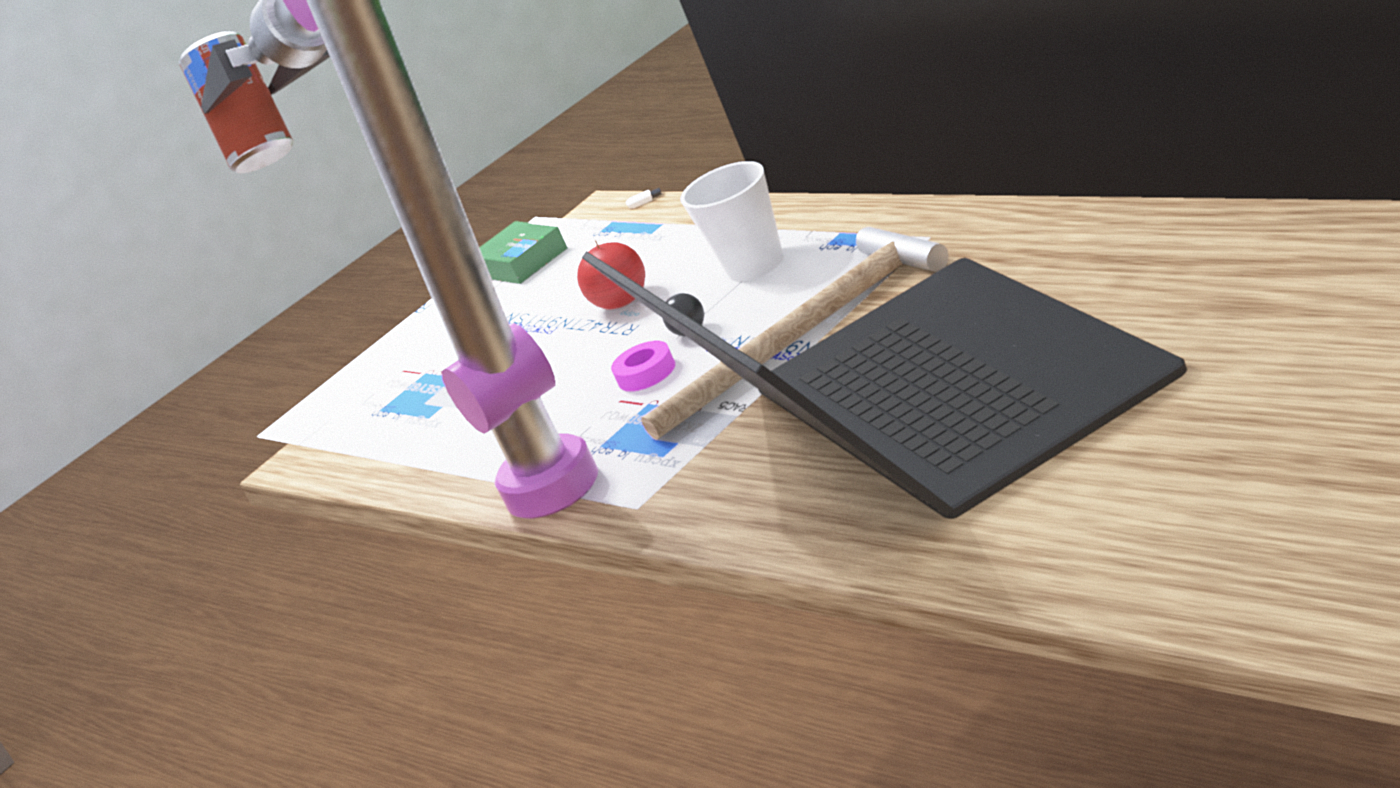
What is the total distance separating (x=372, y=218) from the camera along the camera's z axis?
205.09 inches

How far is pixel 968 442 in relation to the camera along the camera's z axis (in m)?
1.779

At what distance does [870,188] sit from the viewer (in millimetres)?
2661

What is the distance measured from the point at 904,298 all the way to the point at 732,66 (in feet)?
2.419

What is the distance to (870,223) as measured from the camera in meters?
2.231

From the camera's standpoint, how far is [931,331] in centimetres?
196.3

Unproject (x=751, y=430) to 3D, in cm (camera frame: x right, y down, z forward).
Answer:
(4.6, 3.2, 196.0)

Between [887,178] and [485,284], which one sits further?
[887,178]

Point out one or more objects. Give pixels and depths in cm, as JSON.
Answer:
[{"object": "box", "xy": [522, 251], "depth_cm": 243.5}, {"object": "laptop", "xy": [951, 380], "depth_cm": 187.4}]

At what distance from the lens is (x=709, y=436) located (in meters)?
1.979

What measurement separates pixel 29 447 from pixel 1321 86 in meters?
3.314

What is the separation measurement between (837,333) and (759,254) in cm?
21.0

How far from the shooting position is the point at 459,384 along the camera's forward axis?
1.918 metres

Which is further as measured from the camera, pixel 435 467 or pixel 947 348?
pixel 435 467

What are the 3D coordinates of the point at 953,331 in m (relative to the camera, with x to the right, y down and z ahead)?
(0.224, -0.055, 1.948)

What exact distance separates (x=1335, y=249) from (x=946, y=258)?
0.383 meters

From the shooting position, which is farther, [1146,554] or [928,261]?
[928,261]

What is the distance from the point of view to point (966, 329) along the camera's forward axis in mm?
1942
